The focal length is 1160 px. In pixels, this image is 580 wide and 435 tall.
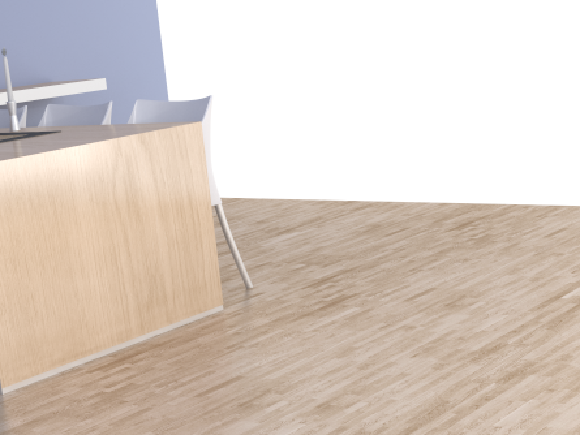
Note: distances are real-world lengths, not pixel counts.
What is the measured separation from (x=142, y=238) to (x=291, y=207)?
2.52 m

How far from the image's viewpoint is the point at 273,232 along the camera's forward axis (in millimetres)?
5851

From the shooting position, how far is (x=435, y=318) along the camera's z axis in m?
3.94

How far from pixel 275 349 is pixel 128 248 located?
2.13 feet

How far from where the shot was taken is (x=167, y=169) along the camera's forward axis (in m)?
4.16

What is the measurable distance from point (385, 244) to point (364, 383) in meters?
1.94

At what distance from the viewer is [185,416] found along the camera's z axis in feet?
10.7

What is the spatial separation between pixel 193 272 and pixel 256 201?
2666mm

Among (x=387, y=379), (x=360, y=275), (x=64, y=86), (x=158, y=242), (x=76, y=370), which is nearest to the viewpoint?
(x=387, y=379)

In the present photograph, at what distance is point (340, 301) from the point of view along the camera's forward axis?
432 centimetres

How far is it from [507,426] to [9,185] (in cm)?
172

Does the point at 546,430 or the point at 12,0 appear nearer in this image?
the point at 546,430

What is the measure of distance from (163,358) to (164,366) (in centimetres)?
9

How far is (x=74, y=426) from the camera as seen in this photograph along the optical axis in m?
3.28

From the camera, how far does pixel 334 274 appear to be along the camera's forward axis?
4.77 meters

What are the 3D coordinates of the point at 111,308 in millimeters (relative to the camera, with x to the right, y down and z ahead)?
(-606, 307, 3977)

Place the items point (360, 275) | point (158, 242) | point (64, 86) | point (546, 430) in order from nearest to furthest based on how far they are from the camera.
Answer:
1. point (546, 430)
2. point (158, 242)
3. point (360, 275)
4. point (64, 86)

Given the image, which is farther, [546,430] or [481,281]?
[481,281]

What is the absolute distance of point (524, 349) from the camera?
3.49 m

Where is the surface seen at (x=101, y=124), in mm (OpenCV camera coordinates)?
(-796, -394, 4897)

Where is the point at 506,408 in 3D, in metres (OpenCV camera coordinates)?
(0.56, 0.50, 3.02)

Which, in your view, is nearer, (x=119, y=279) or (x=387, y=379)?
(x=387, y=379)

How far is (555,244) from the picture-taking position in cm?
485
